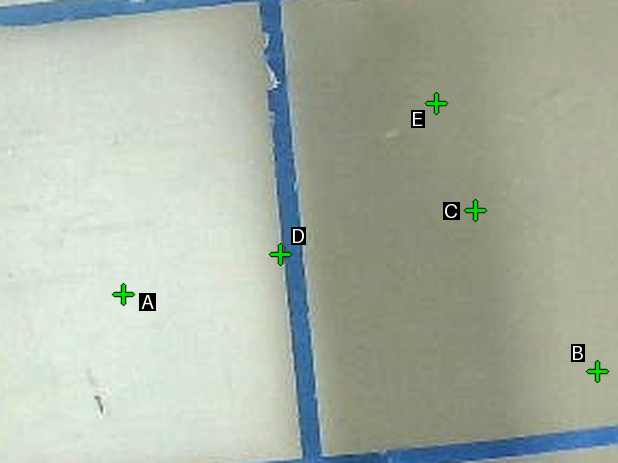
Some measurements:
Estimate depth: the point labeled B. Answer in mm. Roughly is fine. Maybe 513 mm.
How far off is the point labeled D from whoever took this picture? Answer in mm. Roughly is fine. 489 mm, roughly.
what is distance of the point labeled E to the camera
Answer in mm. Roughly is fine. Roughly 475 mm from the viewpoint.
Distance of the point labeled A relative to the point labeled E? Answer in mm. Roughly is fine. Close to 178 mm.
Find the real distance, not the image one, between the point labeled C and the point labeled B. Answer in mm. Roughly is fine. It's about 104 mm.
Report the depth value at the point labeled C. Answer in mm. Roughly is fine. I'd estimate 489 mm.
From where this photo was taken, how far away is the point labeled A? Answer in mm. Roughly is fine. 489 mm from the camera.
